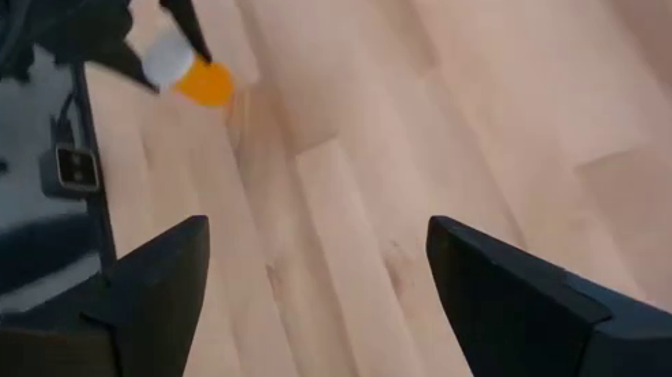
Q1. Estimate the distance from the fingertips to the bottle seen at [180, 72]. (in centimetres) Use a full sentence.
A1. The separation between the fingertips and the bottle seen at [180, 72] measures 24.5 centimetres.

